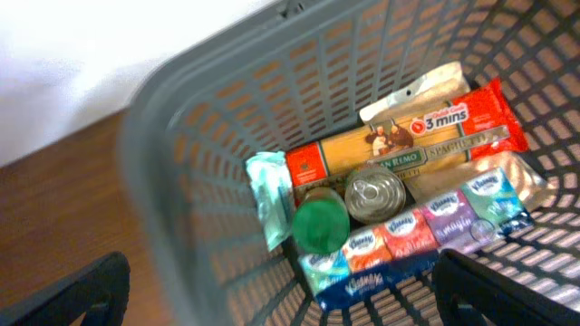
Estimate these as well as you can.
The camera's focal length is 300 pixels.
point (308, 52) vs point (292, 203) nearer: Point (308, 52)
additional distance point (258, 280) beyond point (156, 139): 58 mm
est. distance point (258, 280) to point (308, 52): 218 mm
